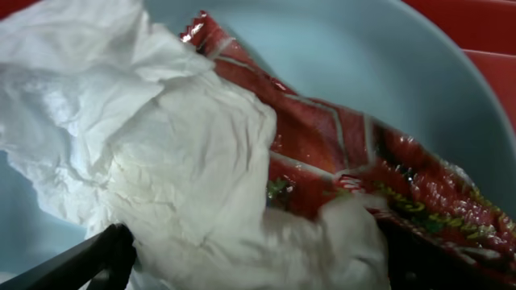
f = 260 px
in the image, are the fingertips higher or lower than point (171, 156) Lower.
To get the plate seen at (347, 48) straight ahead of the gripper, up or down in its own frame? Up.
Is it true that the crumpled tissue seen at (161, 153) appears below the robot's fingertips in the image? No.
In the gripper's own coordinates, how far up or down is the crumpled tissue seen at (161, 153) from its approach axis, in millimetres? 32 millimetres up.
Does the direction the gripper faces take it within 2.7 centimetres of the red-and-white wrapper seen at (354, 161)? No.
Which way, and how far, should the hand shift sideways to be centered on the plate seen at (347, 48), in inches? 1.3 inches right.
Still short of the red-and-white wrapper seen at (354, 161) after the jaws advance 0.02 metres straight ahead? No.
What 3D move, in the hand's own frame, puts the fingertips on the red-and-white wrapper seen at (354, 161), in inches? 1.4 inches right, 1.1 inches up and 0.4 inches forward.
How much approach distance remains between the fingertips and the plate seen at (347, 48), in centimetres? Approx. 2.9 centimetres.
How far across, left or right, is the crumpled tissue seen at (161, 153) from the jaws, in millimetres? 31 millimetres left.
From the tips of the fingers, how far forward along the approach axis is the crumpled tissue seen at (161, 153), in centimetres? Approx. 0.6 centimetres.
